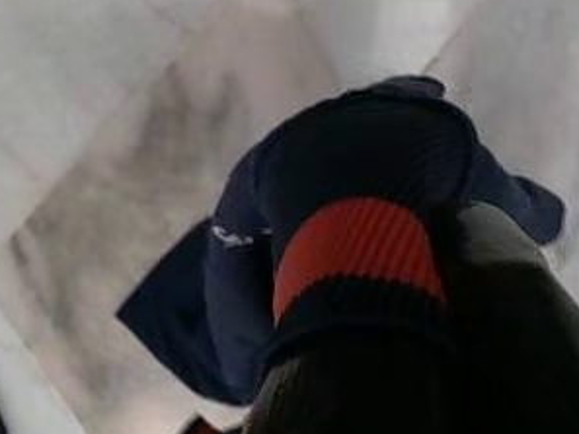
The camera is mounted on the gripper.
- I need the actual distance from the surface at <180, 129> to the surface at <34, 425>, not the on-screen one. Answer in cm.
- 28.2 cm
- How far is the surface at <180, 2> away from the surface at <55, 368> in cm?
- 33.0 cm
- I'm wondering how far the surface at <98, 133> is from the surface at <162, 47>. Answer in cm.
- 9.2 cm
